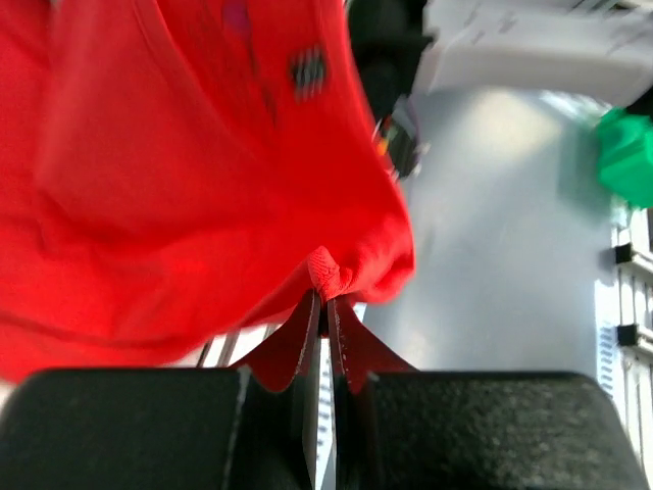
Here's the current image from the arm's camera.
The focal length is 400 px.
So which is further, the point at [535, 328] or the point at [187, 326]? I think the point at [535, 328].
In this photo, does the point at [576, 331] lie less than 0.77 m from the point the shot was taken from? Yes
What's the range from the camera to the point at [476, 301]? It's roughly 0.457 m from the lens.
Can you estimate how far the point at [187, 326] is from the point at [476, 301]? approx 0.328 m
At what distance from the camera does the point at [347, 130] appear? Somewhere near 0.180 m.
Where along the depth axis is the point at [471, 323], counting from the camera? I'd say 0.445 m.
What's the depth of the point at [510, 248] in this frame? Estimated at 0.505 m.
